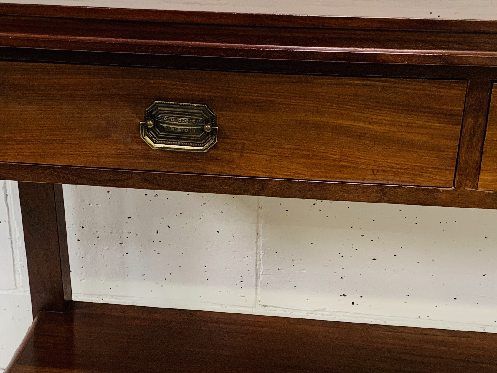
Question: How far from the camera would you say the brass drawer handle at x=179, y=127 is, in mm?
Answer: Roughly 1325 millimetres

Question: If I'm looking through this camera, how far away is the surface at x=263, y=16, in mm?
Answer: Roughly 1220 millimetres

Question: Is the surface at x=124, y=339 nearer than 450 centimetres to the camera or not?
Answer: Yes

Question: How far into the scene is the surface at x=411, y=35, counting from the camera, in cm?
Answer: Roughly 121.6 centimetres

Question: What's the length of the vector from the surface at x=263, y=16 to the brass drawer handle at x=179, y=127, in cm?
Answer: Roughly 16.8 centimetres

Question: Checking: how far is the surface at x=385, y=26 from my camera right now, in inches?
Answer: Roughly 47.7 inches

